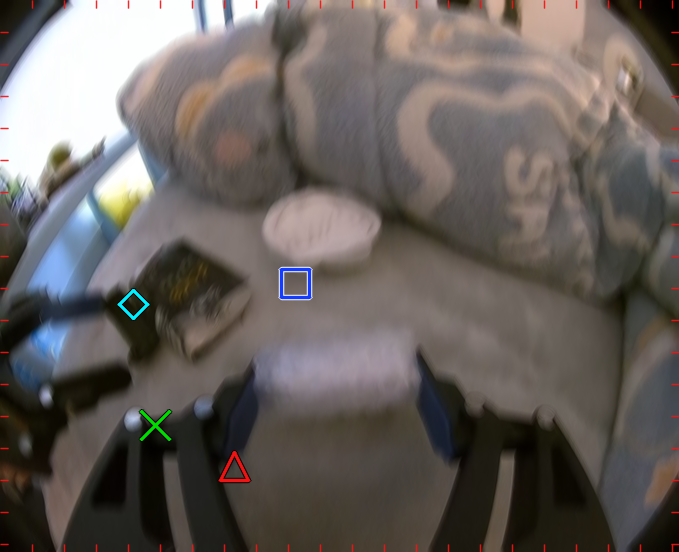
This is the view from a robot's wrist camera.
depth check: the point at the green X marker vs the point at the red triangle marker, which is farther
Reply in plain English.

It's the point at the red triangle marker.

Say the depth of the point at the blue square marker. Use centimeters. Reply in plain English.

About 15.8 centimetres from the camera.

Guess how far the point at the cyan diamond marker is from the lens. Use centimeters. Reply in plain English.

It's about 12.5 centimetres away.

